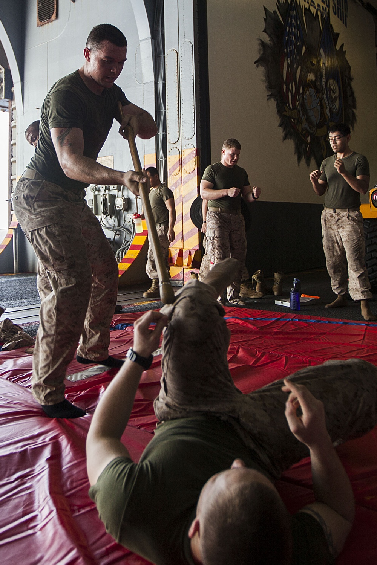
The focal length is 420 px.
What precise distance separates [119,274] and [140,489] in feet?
17.3

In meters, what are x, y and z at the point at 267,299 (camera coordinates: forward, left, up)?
(4.94, -0.93, -0.20)

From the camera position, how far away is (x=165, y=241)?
5.64 m

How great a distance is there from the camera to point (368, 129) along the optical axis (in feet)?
34.9

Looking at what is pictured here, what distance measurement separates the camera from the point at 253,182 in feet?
21.5

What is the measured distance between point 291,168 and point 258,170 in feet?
3.79

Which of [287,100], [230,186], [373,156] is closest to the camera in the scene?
[230,186]

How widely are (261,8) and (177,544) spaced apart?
304 inches

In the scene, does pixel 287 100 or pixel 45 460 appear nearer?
pixel 45 460

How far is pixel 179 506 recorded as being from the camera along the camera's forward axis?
2.84ft

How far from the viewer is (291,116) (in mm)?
7523

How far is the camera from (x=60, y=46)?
776 cm

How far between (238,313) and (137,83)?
4.39m

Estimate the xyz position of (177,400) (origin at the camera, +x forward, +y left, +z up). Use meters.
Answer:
(1.19, 0.03, -0.33)

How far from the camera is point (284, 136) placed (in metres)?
7.33

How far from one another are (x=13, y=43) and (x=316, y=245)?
7.24 metres

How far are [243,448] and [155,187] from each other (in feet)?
15.4

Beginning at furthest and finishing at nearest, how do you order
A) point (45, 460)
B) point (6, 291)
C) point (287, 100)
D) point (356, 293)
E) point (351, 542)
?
1. point (287, 100)
2. point (6, 291)
3. point (356, 293)
4. point (45, 460)
5. point (351, 542)

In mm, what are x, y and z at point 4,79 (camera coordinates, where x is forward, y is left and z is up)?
(8805, 3834, 4234)

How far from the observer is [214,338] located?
3.92ft

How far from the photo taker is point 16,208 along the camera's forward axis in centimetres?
194

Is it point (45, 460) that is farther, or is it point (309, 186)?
point (309, 186)

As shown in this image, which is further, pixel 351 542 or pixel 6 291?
pixel 6 291
